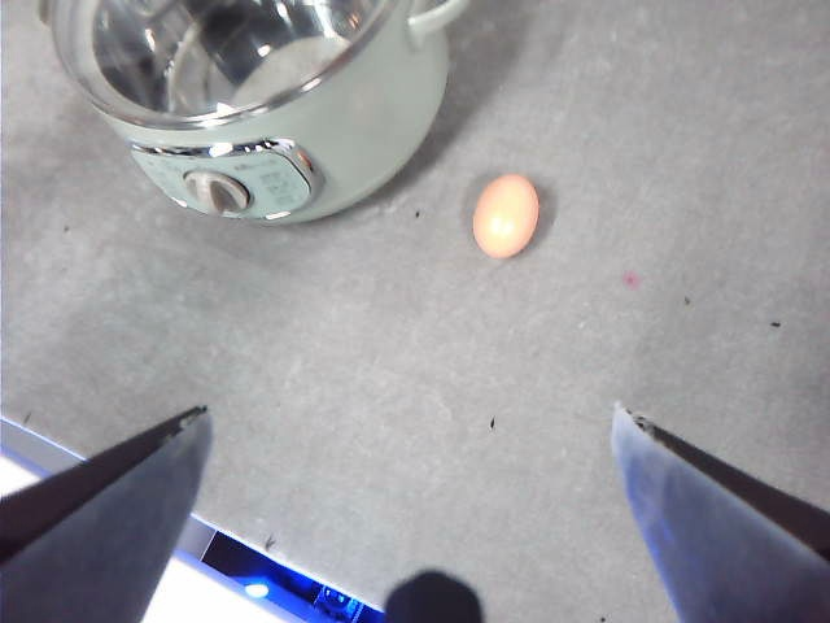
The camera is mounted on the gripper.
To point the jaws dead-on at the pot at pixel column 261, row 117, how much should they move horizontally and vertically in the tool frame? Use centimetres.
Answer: 9.1 left, 5.4 up
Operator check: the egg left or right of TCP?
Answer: right
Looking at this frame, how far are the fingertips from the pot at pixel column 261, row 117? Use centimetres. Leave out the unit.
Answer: 25.2
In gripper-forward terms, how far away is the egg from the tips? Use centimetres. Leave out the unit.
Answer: 26.5
